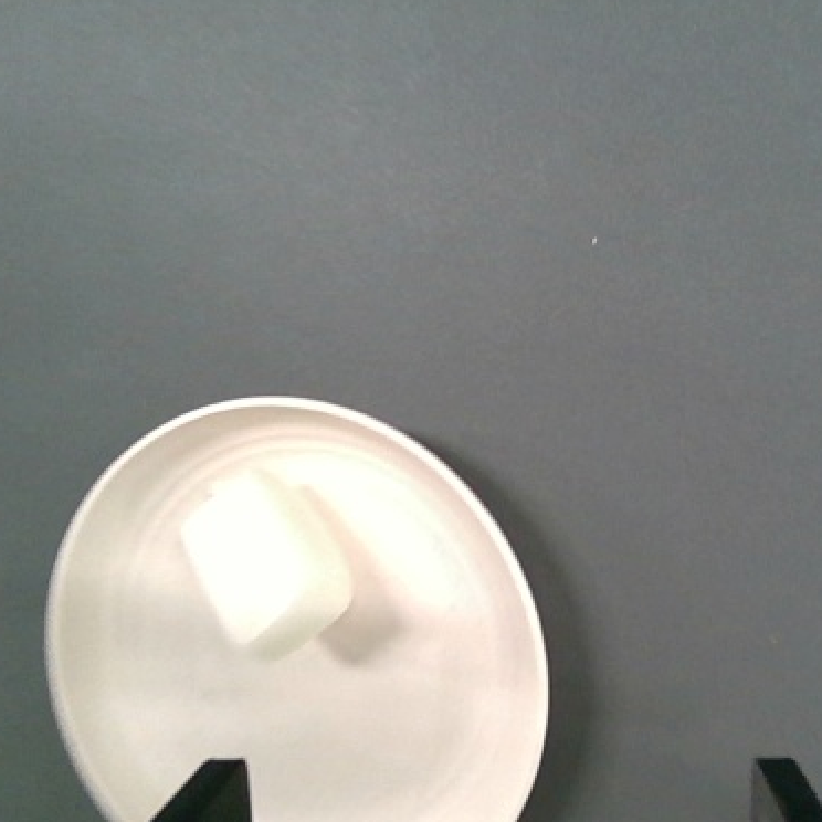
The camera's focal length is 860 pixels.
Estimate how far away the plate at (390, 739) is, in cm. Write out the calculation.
Real size ≈ 19.5 cm
Edges: (78, 512), (521, 807)
Size in the image = sqrt((521 - 78)^2 + (807 - 512)^2) = 532 px
Depth = focal length * real size / size in the image = 860 * 19.5 / 532 = 31.5 cm
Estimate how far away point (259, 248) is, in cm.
32.1
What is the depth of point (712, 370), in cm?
29.3
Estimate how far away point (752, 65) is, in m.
0.281
